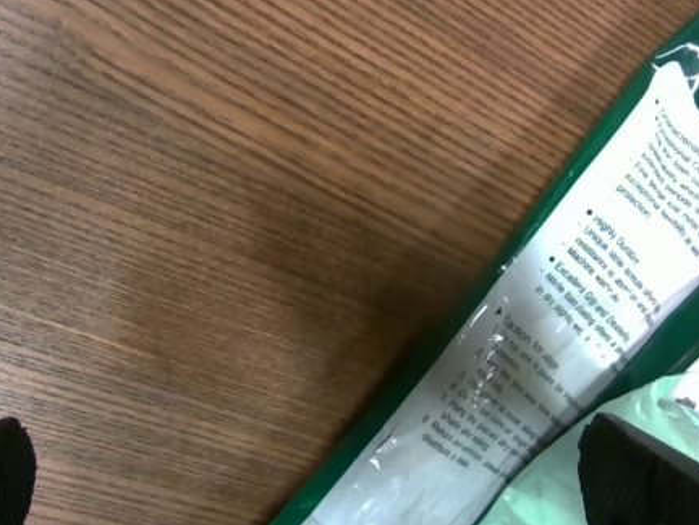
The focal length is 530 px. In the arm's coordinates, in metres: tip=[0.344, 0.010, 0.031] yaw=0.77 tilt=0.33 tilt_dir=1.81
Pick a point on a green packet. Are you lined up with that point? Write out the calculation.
Green packet: pixel (667, 234)
Where the gripper would land: (276, 363)
Offset right in the picture ≈ 0.101 m
Offset up in the picture ≈ 0.036 m
Picture right, in the arm's axes = (cos(yaw), sin(yaw)) = (cos(0.77), sin(0.77)) = (0.718, 0.696)
Picture up, in the arm's axes = (-sin(yaw), cos(yaw)) = (-0.696, 0.718)
Move = offset right × picture right + offset up × picture up = 0.101 × (0.718, 0.696) + 0.036 × (-0.696, 0.718) = (0.047, 0.096) m
New position = tip + move = (0.344, 0.010) + (0.047, 0.096) = (0.391, 0.106) m
Length of the move = √(0.047² + 0.096²) = 0.107 m
Lined up (within 0.02 m)? 0.107 ≥ 0.02, so no
